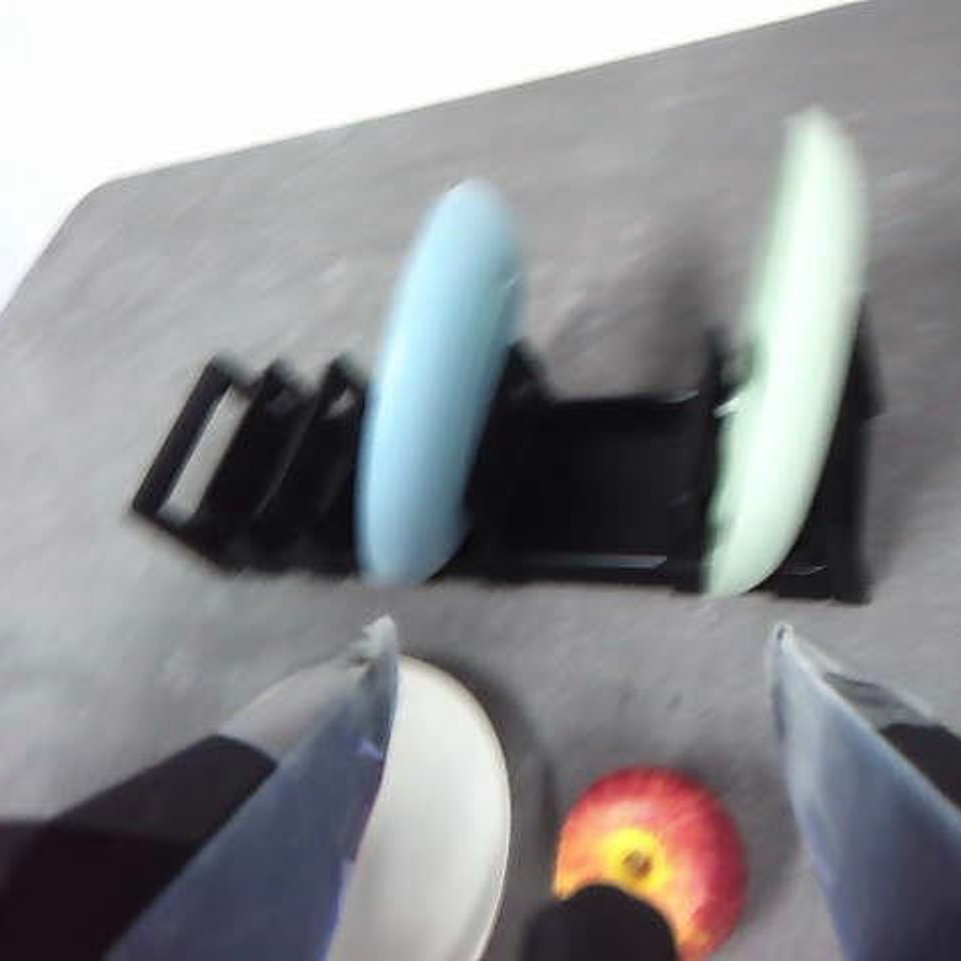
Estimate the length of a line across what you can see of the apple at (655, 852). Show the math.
True span ≈ 6.9 cm
Endpoints: (571, 810), (744, 898)
Span in the image = √((744 − 571)² + (898 − 810)²) = 194 px
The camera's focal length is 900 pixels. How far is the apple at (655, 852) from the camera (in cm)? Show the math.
Depth = focal length × true span ÷ span in the image = 900 × 6.9 ÷ 194 = 32.0 cm
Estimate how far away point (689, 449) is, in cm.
43.8
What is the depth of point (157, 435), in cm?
68.2
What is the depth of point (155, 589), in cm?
59.0
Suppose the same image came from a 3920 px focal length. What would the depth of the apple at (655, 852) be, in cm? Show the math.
Depth = focal length × true span ÷ span in the image = 3920 × 6.9 ÷ 194 = 139.4 cm
